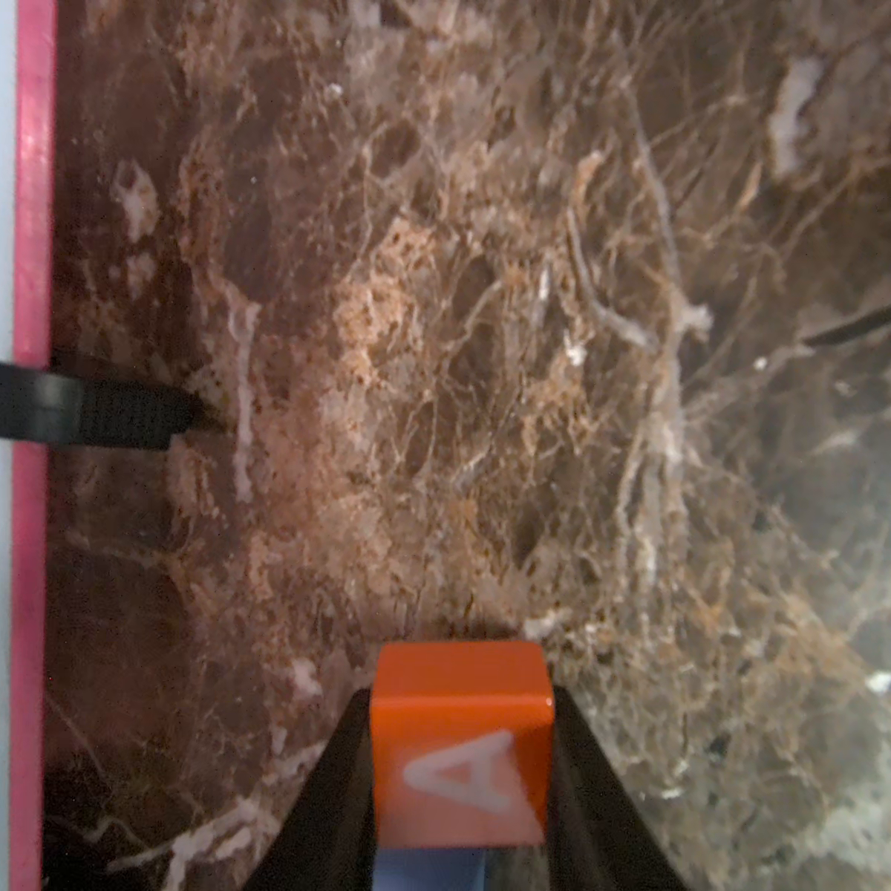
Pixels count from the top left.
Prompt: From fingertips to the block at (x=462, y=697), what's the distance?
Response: 0.017 m.

